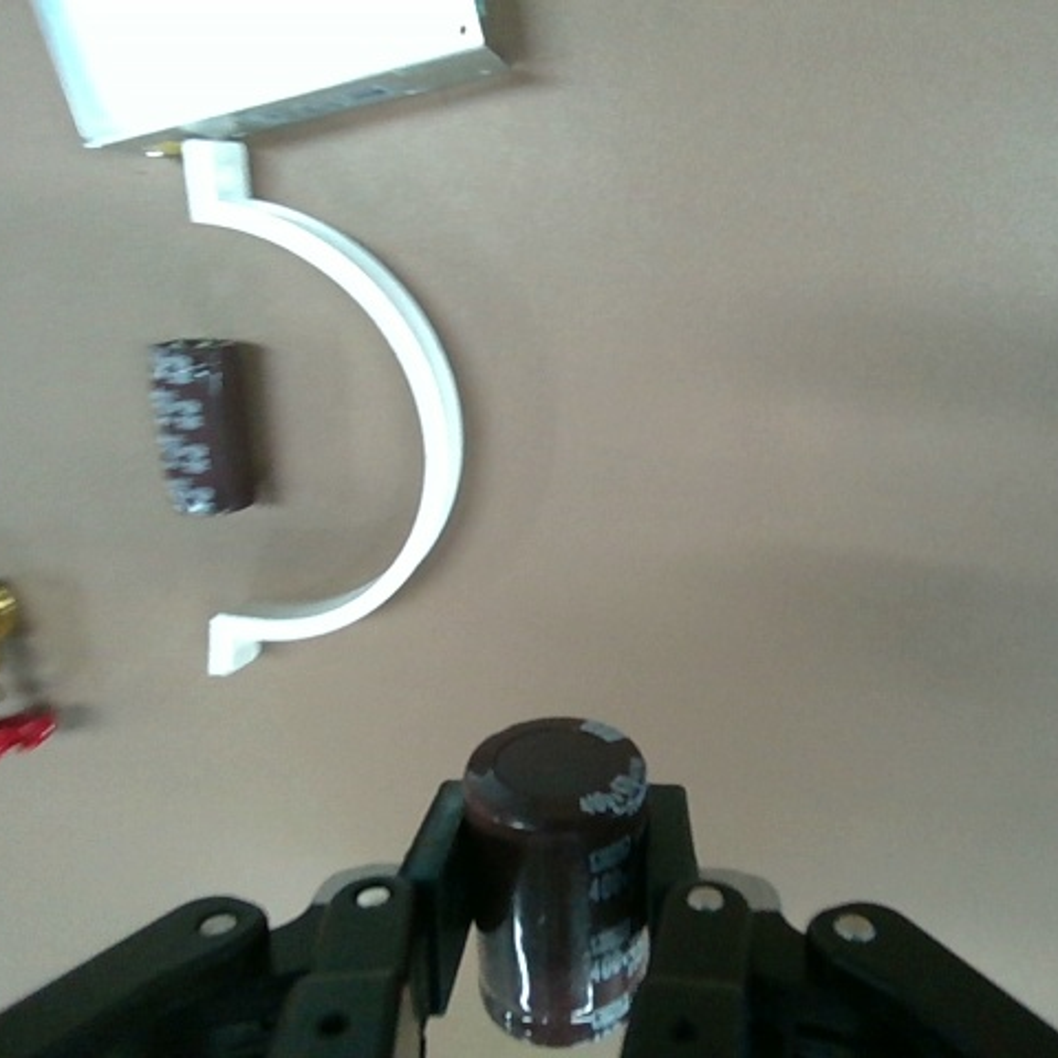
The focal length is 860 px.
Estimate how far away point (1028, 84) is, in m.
0.27
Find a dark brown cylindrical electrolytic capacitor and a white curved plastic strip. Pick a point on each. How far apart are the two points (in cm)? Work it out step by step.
Dark brown cylindrical electrolytic capacitor: at (197, 373), depth ≈ 29.7 cm
White curved plastic strip: at (217, 166), depth ≈ 28.0 cm
Gap in the image plane ≈ 6.7 cm
Depth gap = 29.7 - 28.0 = 1.7 cm
Distance = √(gap in the image plane² + depth gap²) = √(6.7² + 1.7²) = 6.9 cm
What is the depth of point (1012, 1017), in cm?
9.3
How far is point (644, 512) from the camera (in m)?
0.33
